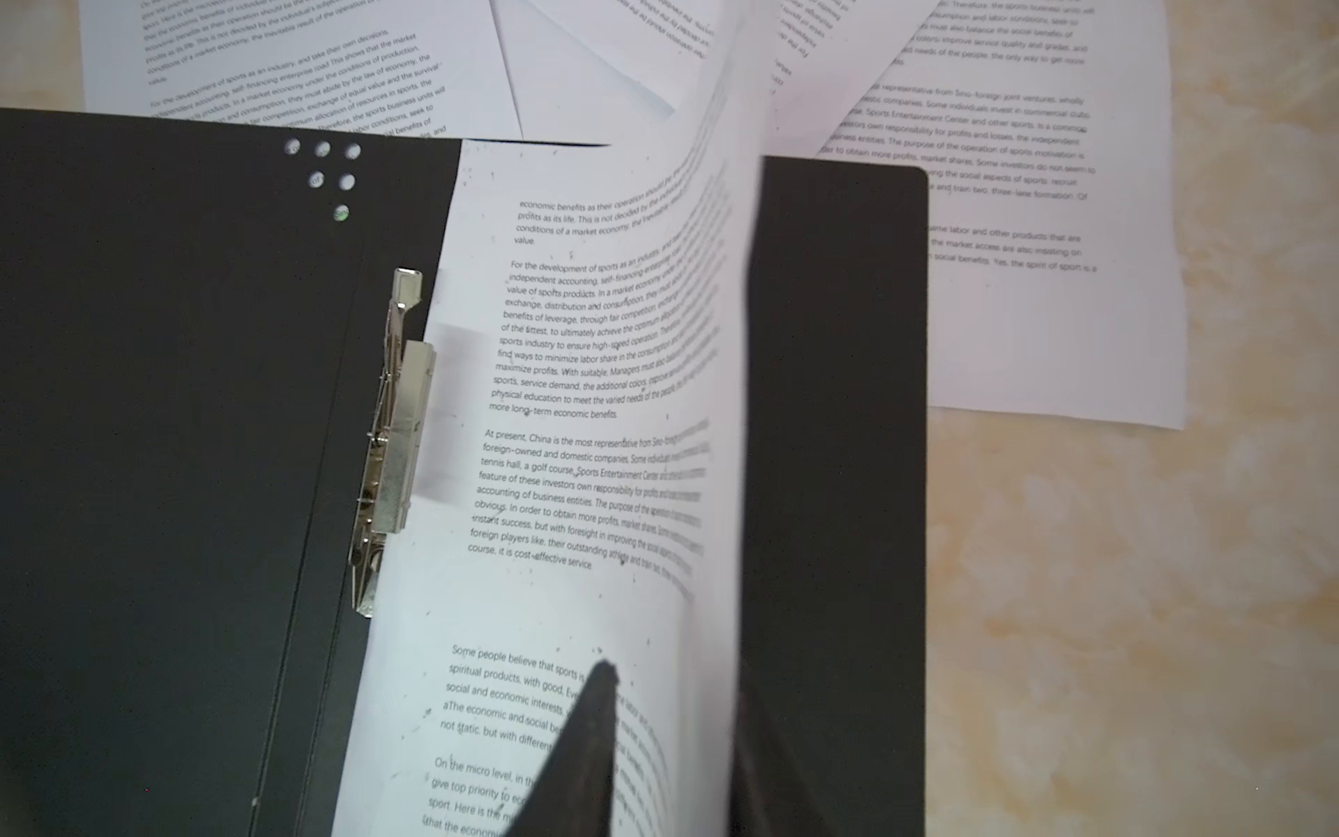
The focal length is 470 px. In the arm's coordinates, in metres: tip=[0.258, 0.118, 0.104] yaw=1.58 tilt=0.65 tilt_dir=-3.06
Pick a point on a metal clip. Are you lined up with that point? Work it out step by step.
Metal clip: at (406, 364)
Going straight down, the gripper lands at: (673, 602)
Error right in the image: about -0.110 m
Error up in the image: about 0.090 m
Image right, in the arm's axes = (cos(yaw), sin(yaw)) = (cos(1.58), sin(1.58)) = (-0.009, 1.000)
Image up, in the arm's axes = (-sin(yaw), cos(yaw)) = (-1.000, -0.009)
Move = error right * image right + error up * image up = -0.110 * (-0.009, 1.000) + 0.090 * (-1.000, -0.009) = (-0.089, -0.111) m
Target = tip + move = (0.258, 0.118) + (-0.089, -0.111) = (0.169, 0.007) m
Distance to move = sqrt((-0.089)^2 + (-0.111)^2) = 0.142 m
Lined up (within 0.02 m)? 0.142 >= 0.02, so no
